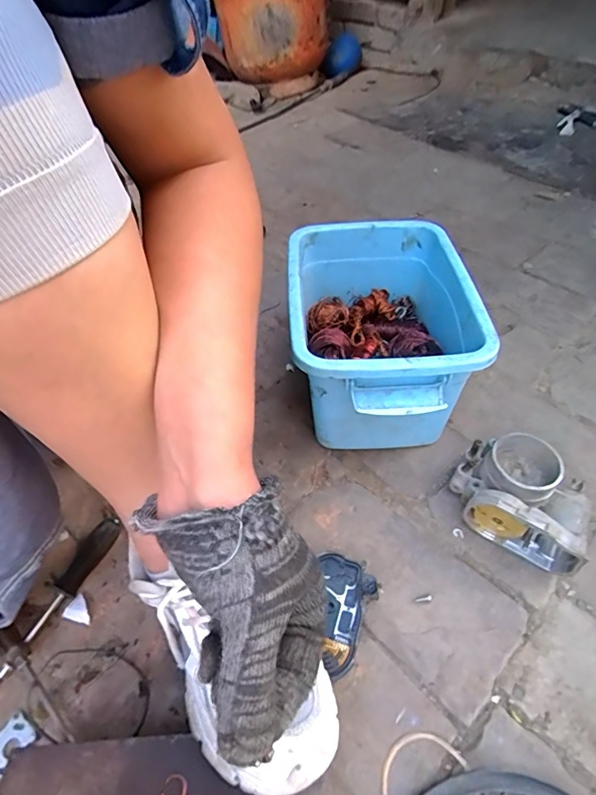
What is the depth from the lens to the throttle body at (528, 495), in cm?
45.0
